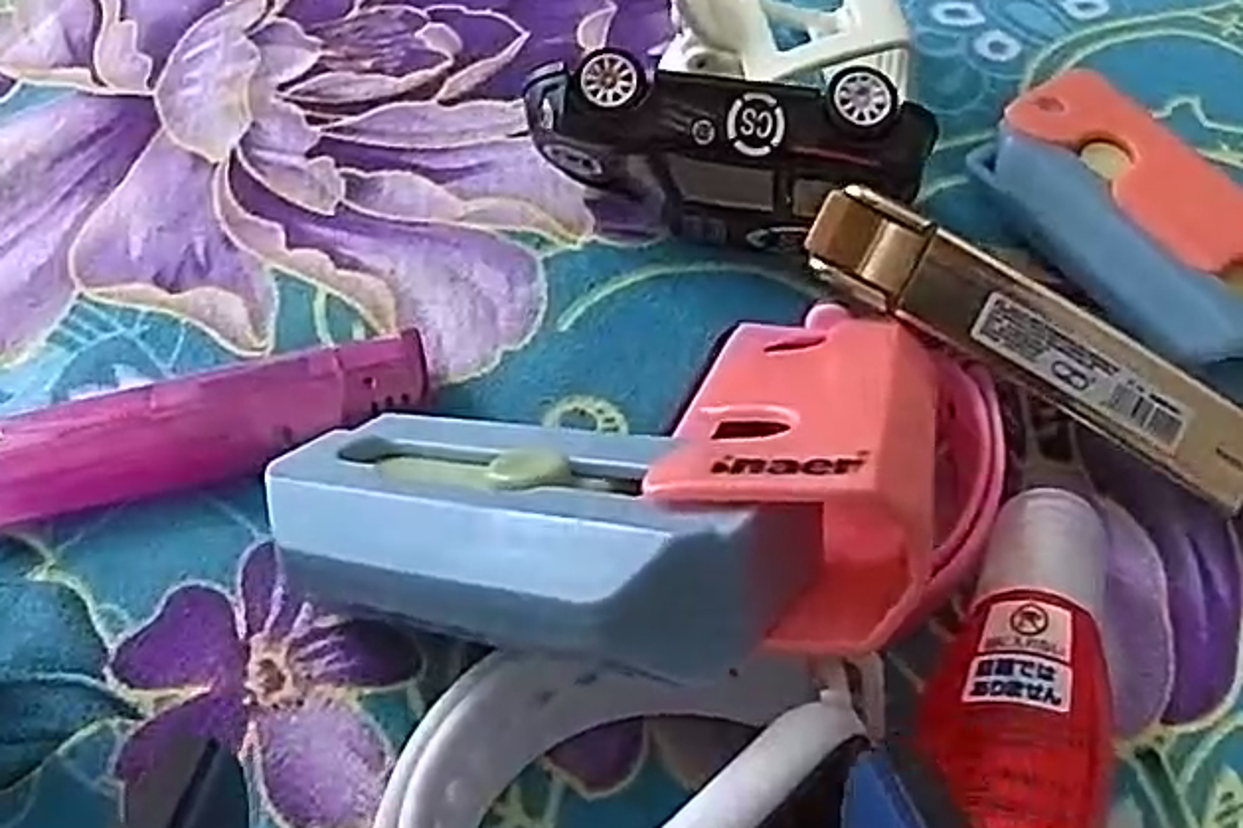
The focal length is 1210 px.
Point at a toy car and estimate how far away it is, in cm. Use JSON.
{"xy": [732, 165], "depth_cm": 20.3}
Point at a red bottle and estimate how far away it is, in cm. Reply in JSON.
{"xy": [1016, 700], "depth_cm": 14.2}
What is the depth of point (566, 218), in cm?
22.8
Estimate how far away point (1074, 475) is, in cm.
18.9
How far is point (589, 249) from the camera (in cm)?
22.2
